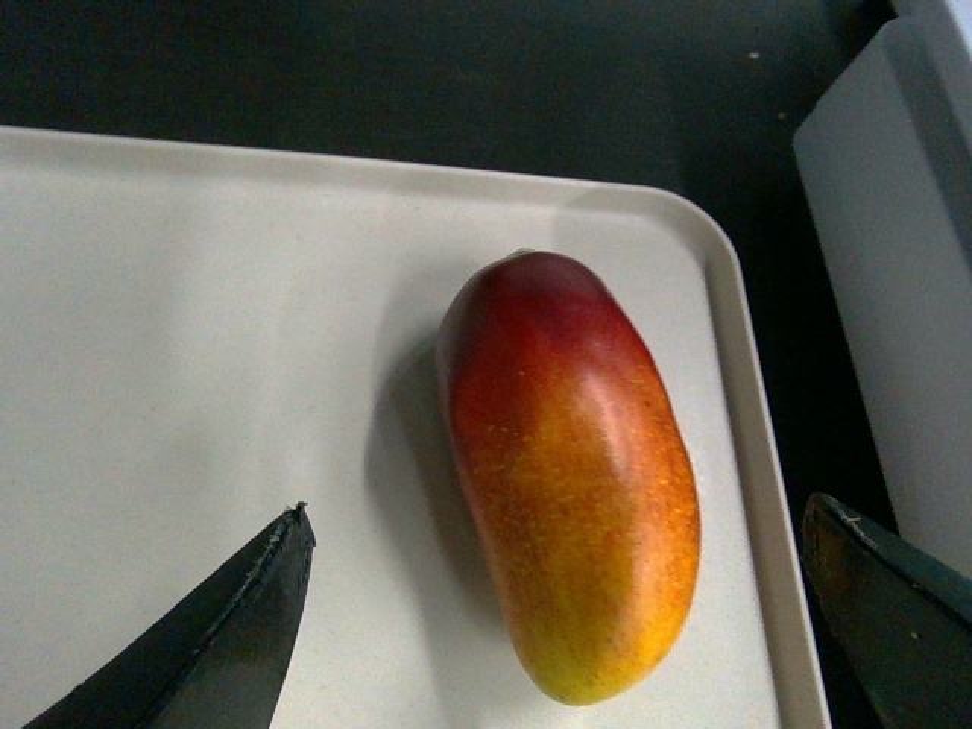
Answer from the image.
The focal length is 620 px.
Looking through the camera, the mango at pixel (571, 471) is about 5 inches away.
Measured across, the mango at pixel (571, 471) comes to 2 inches.
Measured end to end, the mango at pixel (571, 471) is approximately 4 inches.
